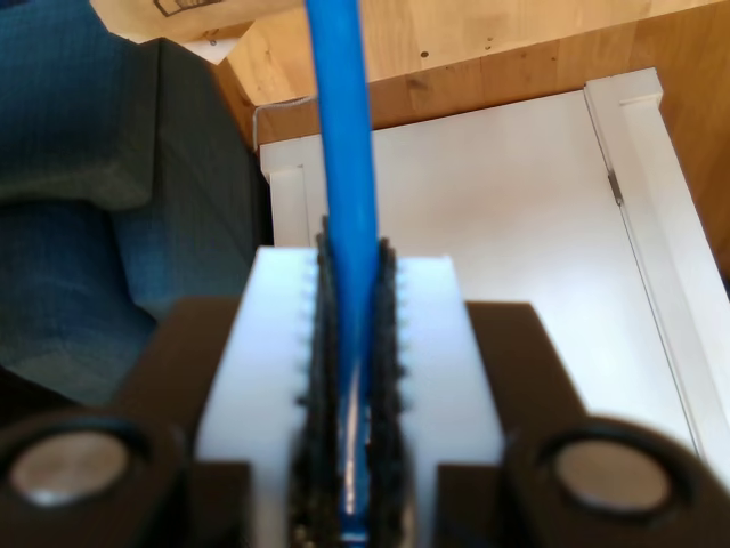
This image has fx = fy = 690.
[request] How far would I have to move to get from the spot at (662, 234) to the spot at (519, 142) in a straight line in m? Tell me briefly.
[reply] The spot at (662, 234) and the spot at (519, 142) sit about 0.47 m from each other.
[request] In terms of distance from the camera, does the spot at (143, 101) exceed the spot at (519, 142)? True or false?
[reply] False
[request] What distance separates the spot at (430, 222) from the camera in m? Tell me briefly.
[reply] The range from the camera to the spot at (430, 222) is 1.92 m.
